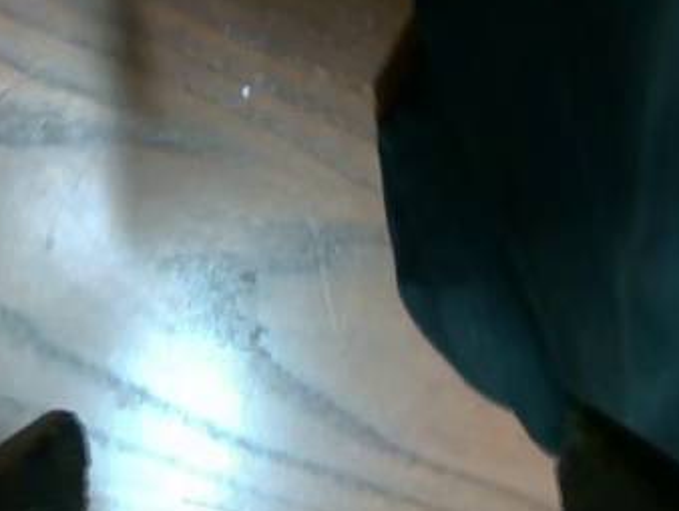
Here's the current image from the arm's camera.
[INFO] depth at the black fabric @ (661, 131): 13.8 cm
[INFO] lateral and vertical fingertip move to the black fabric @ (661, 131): 7.6 cm to the right and 2.7 cm up
